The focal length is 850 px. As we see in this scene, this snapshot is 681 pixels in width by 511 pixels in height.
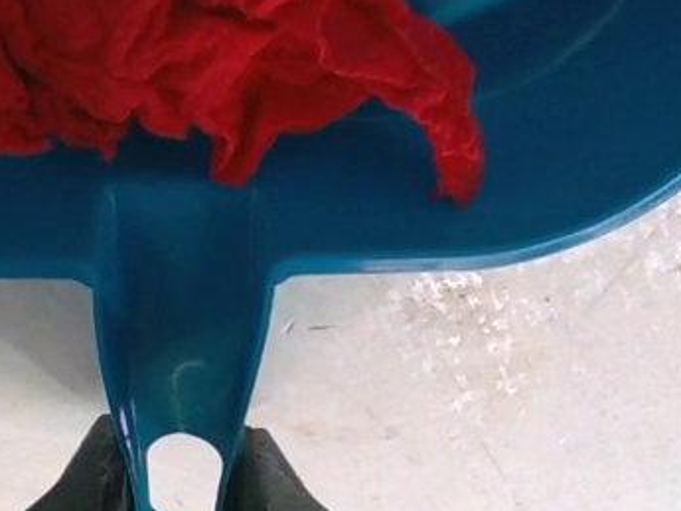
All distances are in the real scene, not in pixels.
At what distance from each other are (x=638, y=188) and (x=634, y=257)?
0.050 metres

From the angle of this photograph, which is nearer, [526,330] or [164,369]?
[164,369]

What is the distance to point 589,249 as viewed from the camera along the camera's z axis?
5.41 inches

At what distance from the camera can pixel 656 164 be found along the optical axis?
0.304 feet

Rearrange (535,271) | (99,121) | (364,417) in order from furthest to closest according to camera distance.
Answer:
(364,417) > (535,271) > (99,121)

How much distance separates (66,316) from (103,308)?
4.0 cm

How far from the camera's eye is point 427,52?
95mm

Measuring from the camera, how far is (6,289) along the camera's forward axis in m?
0.124

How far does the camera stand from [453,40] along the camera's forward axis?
9.8 centimetres

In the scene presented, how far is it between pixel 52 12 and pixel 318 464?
0.112 m

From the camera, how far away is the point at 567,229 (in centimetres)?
9.3

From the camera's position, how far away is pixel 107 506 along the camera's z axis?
0.316ft

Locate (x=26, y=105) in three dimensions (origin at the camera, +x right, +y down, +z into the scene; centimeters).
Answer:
(-3.3, -1.6, 8.7)

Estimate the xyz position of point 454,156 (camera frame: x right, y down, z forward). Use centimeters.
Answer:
(1.2, -1.0, 9.5)

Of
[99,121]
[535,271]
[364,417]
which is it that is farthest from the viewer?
[364,417]

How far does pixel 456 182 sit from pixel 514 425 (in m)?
0.085

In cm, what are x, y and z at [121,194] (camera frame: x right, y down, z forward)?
(-2.5, -0.7, 9.4)

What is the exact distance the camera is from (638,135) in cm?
9.6

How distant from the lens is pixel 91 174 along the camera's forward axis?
9.4cm

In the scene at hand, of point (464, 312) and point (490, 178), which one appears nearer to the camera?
point (490, 178)

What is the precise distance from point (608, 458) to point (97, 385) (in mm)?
106

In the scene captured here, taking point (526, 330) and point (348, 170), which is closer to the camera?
point (348, 170)
